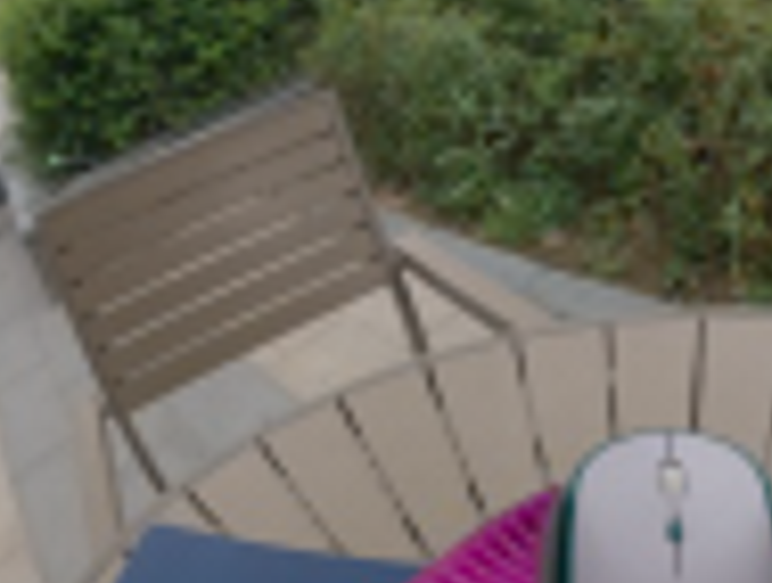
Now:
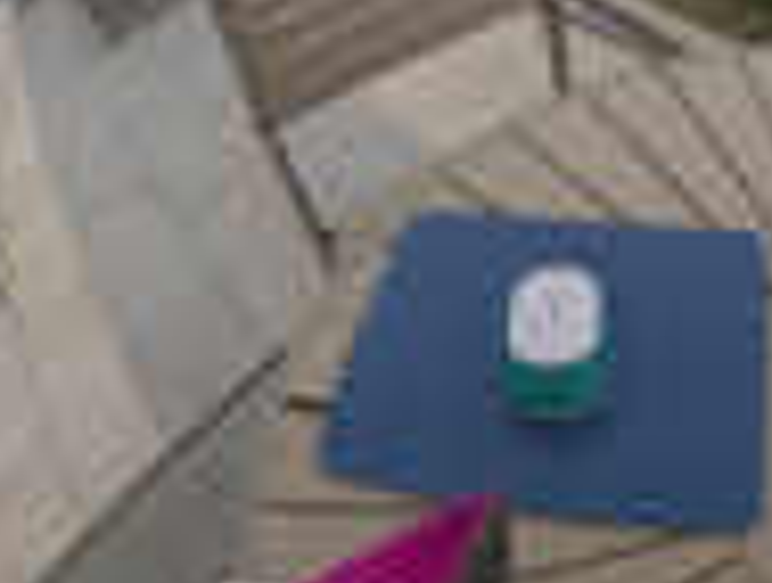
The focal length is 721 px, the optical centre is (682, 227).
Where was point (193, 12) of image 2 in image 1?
hidden
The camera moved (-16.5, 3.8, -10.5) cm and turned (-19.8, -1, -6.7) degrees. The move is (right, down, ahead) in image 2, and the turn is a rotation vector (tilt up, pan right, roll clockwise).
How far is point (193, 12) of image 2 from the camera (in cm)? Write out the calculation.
Same point in image 1: hidden, so can't triangulate
Depth ≈ 209.4 cm
